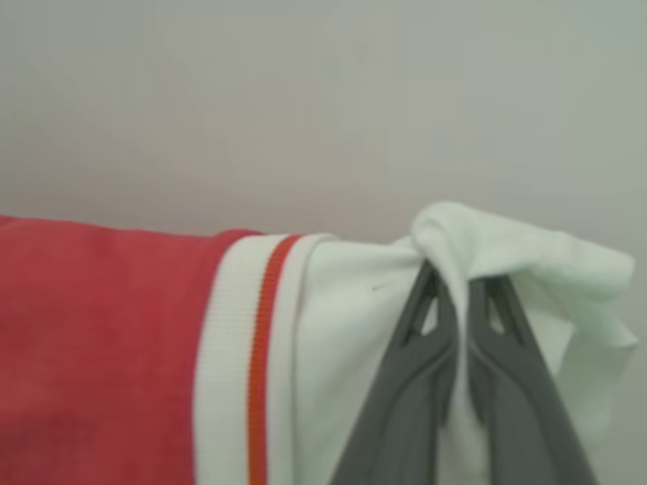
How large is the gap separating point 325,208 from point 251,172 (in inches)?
1.70

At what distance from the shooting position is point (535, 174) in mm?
243

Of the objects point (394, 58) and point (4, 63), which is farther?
point (4, 63)

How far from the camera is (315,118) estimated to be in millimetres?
274

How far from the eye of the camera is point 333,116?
0.884 feet

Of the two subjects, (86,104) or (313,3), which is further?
(86,104)

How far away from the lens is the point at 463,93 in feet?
0.79

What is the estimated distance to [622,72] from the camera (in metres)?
0.21

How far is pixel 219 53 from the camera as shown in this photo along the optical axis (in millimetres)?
277

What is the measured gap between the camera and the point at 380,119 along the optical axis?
10.26 inches

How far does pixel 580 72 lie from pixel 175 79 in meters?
0.20

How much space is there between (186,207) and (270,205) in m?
0.05

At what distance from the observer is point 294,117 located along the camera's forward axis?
0.910ft

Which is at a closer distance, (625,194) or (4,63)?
(625,194)

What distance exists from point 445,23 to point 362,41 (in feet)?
0.13

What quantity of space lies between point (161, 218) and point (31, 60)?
10.3cm

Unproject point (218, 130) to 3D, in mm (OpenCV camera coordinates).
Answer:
(-52, -58, 297)

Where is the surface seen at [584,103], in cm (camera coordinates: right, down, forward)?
(11.5, -6.3, 22.0)

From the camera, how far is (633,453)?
29.5 cm

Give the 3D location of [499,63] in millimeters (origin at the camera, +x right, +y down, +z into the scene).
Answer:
(77, -80, 228)

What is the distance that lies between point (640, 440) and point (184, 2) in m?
0.34
